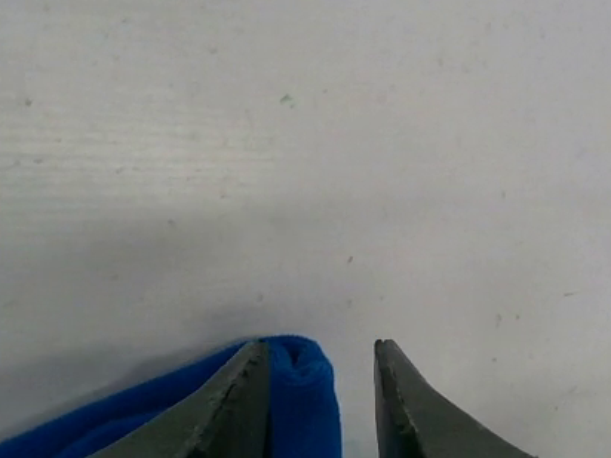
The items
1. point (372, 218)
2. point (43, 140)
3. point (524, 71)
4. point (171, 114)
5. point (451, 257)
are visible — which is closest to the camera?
point (43, 140)

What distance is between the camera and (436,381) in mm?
270

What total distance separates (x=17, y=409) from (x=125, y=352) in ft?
0.115

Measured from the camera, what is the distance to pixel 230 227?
21.6 cm

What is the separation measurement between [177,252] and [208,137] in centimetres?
4.3

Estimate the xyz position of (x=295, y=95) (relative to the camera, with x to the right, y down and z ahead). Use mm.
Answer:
(-3, -52, 229)

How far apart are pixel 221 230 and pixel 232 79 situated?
55 millimetres

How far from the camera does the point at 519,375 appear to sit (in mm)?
303

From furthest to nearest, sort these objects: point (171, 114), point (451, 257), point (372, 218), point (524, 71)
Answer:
point (524, 71)
point (451, 257)
point (372, 218)
point (171, 114)

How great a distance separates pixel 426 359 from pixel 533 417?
0.094 meters

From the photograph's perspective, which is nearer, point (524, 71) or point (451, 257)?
point (451, 257)

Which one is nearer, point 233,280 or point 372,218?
point 233,280

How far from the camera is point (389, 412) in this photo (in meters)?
0.099

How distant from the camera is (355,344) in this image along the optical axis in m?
0.245

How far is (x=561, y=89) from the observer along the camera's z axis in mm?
317

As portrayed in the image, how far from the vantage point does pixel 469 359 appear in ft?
0.926

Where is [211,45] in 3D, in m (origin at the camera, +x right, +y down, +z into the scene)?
(-0.033, -0.065, 0.211)

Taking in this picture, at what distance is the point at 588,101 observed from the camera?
33.0 cm

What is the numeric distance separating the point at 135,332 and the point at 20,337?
34 mm

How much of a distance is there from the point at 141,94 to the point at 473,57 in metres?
0.164

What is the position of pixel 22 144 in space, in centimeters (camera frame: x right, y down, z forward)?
(-8.4, -2.5, 18.1)

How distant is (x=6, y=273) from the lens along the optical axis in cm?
17.9
